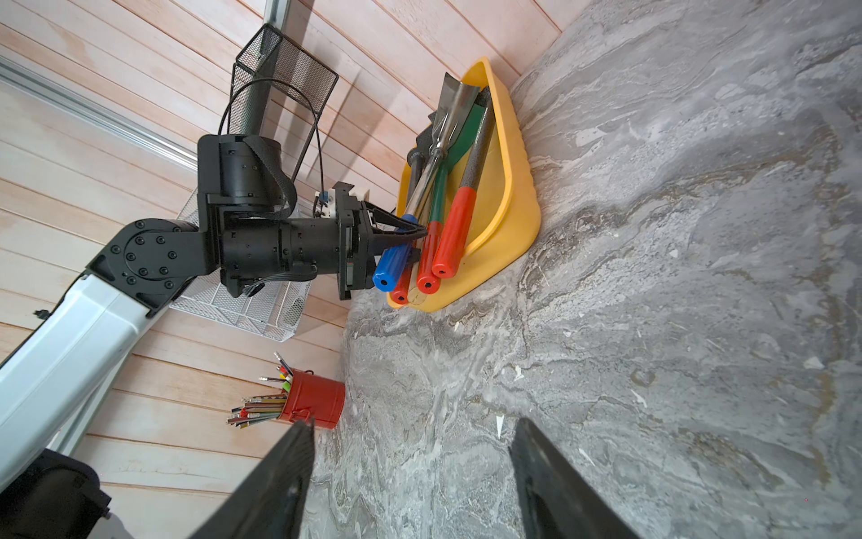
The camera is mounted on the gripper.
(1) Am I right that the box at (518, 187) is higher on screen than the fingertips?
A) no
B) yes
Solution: B) yes
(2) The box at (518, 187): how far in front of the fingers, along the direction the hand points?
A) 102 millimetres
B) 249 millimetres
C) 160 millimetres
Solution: B) 249 millimetres
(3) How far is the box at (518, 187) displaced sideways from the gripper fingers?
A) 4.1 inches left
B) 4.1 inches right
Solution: B) 4.1 inches right
